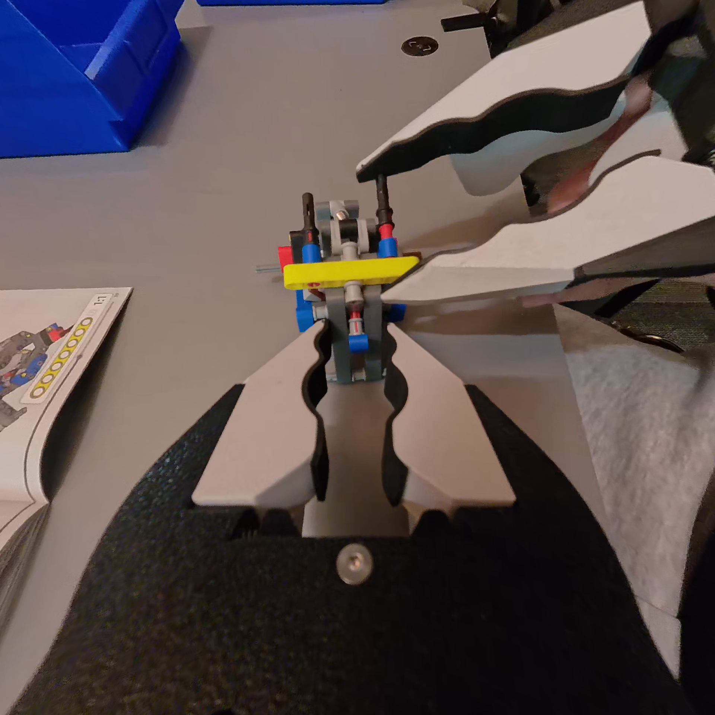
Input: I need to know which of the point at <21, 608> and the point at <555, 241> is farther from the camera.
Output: The point at <21, 608>
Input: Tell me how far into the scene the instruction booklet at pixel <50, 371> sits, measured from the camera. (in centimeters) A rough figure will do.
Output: 17 cm
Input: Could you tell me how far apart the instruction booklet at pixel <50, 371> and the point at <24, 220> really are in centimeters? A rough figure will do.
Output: 16 cm
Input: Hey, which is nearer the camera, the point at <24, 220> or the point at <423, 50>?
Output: The point at <24, 220>
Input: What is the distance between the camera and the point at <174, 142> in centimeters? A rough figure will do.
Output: 26 cm
